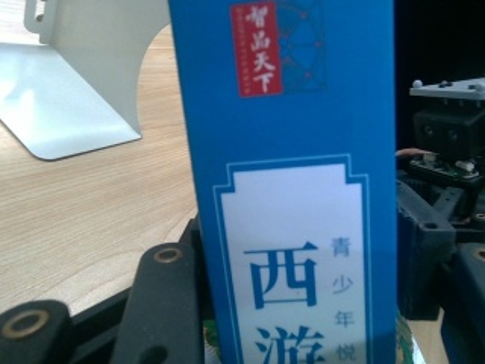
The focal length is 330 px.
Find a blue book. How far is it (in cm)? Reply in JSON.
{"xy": [285, 61], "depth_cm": 5.5}
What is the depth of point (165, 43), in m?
0.446
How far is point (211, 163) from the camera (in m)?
0.061
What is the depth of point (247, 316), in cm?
7.0
